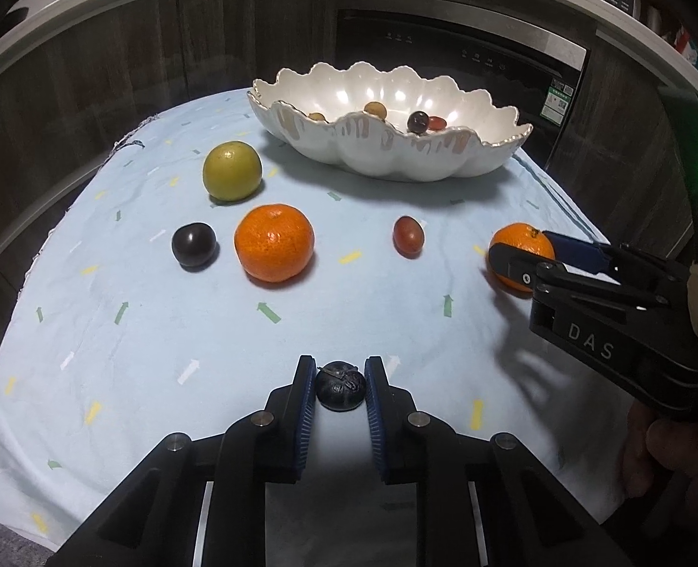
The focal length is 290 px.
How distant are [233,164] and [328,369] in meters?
0.160

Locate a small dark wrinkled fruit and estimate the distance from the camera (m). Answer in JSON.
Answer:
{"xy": [340, 391], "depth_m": 0.110}

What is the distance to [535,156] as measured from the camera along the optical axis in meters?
0.443

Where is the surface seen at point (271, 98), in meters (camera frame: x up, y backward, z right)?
(0.203, -0.260, -0.082)

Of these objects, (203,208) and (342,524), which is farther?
(203,208)

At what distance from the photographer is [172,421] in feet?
0.343

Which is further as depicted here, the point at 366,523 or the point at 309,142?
the point at 309,142

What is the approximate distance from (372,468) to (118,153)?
1.438 feet

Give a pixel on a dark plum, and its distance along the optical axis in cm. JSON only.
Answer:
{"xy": [193, 245], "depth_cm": 15.1}

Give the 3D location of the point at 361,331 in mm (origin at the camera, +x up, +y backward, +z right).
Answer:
(-24, -144, 6)

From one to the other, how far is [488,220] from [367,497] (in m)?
0.213

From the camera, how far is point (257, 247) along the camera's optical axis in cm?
13.8

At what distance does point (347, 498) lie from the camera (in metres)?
0.094

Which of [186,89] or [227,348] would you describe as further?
[186,89]

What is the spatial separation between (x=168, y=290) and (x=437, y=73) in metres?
0.640

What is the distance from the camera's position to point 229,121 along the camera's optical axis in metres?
0.321

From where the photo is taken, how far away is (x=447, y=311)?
15.5 cm

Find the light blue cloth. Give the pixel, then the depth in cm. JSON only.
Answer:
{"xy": [154, 348], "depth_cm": 12.6}

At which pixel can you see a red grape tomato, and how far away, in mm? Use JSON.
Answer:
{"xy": [408, 236], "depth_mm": 174}

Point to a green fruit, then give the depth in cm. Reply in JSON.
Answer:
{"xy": [232, 170], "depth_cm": 18.7}

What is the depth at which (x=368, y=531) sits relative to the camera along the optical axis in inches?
3.33

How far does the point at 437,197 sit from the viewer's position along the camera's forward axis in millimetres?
229
